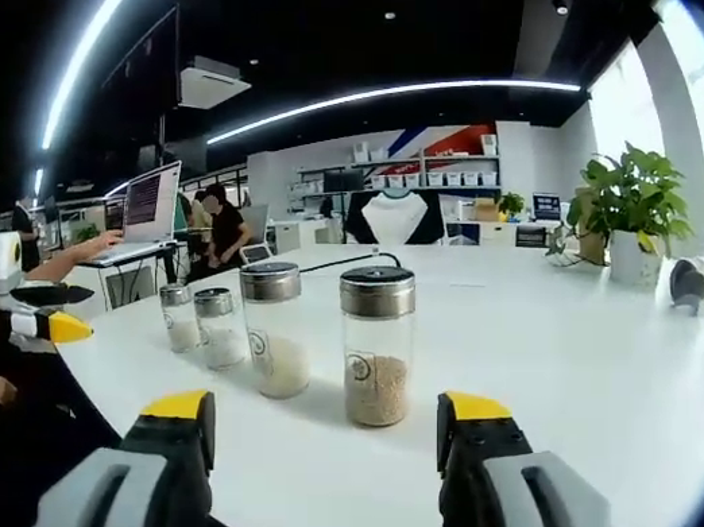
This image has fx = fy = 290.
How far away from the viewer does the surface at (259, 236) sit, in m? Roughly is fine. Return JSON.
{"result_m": 2.31}
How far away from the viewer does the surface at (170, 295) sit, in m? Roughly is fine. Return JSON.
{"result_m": 0.30}
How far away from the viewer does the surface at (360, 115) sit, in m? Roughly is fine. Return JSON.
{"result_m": 4.98}
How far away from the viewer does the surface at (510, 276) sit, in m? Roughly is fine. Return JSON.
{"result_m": 0.62}
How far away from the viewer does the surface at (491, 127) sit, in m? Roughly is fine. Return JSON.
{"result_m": 4.33}
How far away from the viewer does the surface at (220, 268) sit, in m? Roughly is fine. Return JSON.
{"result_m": 2.11}
